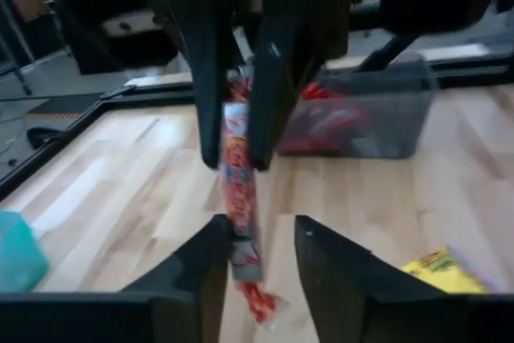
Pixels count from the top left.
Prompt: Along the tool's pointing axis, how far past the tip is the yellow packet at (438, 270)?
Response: I'd say 9.1cm.

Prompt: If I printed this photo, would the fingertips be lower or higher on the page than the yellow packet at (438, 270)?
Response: In the photo, the fingertips appear higher than the yellow packet at (438, 270).

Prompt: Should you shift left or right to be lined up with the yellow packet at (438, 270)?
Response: My answer: right.

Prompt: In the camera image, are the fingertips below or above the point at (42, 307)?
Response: In the camera image, the fingertips are above the point at (42, 307).

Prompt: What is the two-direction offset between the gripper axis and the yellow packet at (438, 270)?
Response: Go 13.9cm right and 8.7cm down.

